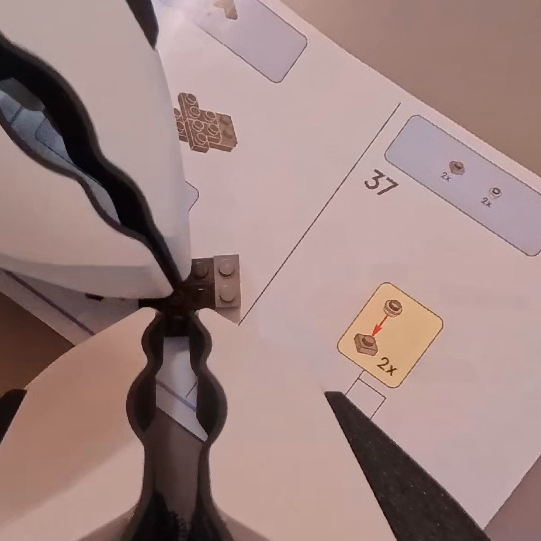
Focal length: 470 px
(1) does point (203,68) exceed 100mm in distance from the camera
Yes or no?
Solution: yes
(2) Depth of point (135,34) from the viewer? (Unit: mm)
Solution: 104mm
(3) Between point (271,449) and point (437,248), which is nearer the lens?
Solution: point (271,449)
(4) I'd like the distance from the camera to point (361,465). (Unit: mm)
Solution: 80mm
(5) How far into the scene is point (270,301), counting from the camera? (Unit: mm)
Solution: 153mm
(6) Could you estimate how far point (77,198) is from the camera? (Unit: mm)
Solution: 99mm
